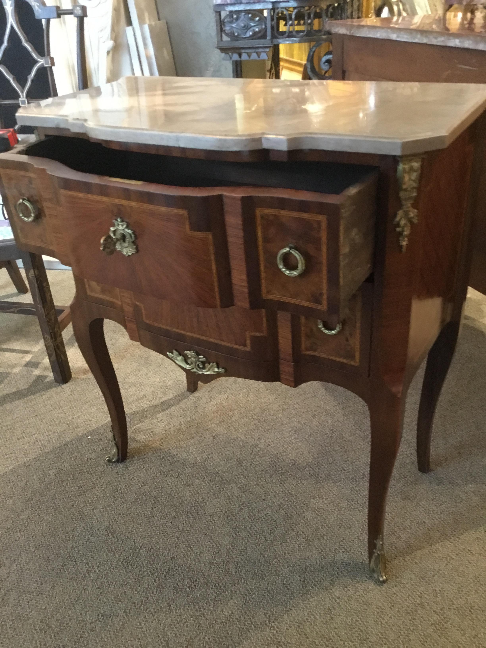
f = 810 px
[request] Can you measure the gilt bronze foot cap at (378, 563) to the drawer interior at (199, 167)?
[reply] About 2.6 ft
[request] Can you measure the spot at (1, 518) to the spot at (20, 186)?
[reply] About 2.4 ft
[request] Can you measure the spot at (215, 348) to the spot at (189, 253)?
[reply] About 0.8 ft
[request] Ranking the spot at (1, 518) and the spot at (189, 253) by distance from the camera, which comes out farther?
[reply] The spot at (1, 518)
